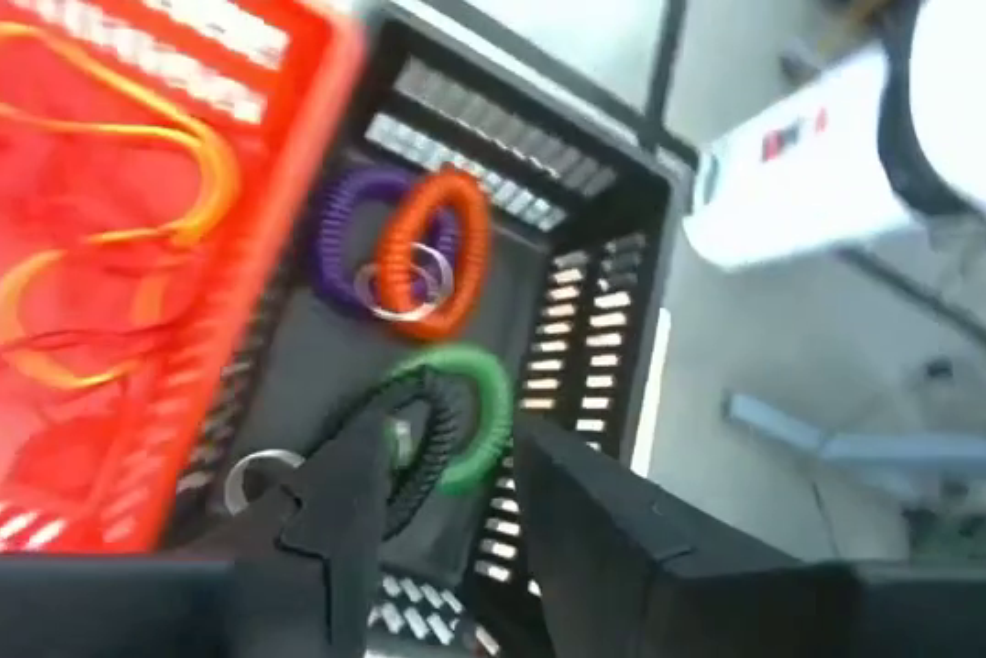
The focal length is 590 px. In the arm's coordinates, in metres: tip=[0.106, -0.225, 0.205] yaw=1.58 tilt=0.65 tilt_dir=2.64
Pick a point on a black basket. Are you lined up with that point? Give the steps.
Black basket: pixel (559, 314)
Spot straight below the gripper: (341, 440)
Error right in the image ≈ 0.072 m
Error up in the image ≈ 0.043 m
Image right, in the arm's axes = (cos(yaw), sin(yaw)) = (cos(1.58), sin(1.58)) = (-0.009, 1.000)
Image up, in the arm's axes = (-sin(yaw), cos(yaw)) = (-1.000, -0.009)
Move = error right × image right + error up × image up = 0.072 × (-0.009, 1.000) + 0.043 × (-1.000, -0.009) = (-0.044, 0.072) m
Target = tip + move = (0.106, -0.225) + (-0.044, 0.072) = (0.062, -0.153) m
Length of the move = √((-0.044)² + 0.072²) = 0.084 m
Lined up (within 0.02 m)? 0.084 ≥ 0.02, so no
